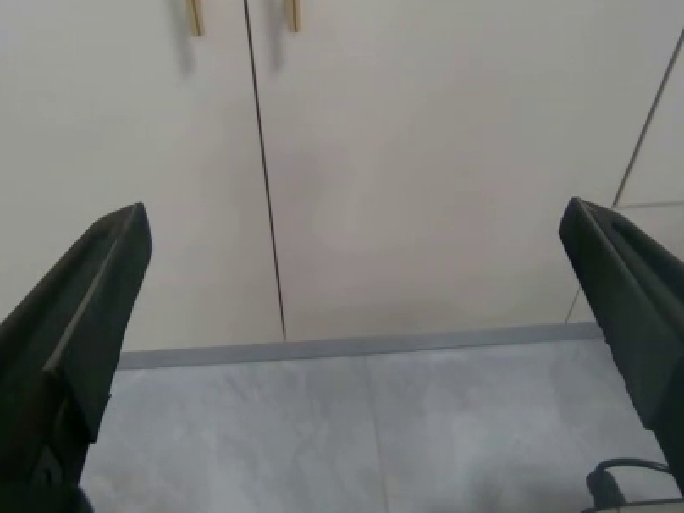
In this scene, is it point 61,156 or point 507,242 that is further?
point 507,242

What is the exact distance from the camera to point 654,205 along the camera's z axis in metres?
0.659

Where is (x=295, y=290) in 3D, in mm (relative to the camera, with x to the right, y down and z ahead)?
(-59, 42, 684)

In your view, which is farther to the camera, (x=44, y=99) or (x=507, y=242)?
(x=507, y=242)

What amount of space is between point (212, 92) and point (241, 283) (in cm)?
25.2

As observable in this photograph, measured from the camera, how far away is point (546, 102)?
1.790 feet

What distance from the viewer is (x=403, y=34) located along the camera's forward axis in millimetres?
480

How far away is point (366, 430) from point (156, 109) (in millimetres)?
518

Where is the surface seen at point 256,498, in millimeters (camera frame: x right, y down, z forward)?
(-113, 317, 713)

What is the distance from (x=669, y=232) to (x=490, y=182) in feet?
0.875

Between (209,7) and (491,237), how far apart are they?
409 mm

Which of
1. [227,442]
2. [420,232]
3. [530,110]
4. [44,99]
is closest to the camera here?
[44,99]

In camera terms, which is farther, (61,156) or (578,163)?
(578,163)

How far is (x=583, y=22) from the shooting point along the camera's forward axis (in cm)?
49.4

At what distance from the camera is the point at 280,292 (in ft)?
2.239

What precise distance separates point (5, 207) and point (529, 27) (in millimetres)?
543

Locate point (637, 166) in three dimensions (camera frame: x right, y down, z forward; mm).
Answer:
(328, -100, 616)

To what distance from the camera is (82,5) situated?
428 mm

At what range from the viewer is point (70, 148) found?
0.513 meters

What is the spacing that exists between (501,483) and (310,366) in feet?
1.021

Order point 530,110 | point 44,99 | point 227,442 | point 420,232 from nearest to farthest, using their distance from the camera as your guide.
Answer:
point 44,99 < point 530,110 < point 420,232 < point 227,442

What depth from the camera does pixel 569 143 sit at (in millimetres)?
583

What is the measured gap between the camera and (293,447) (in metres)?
0.758
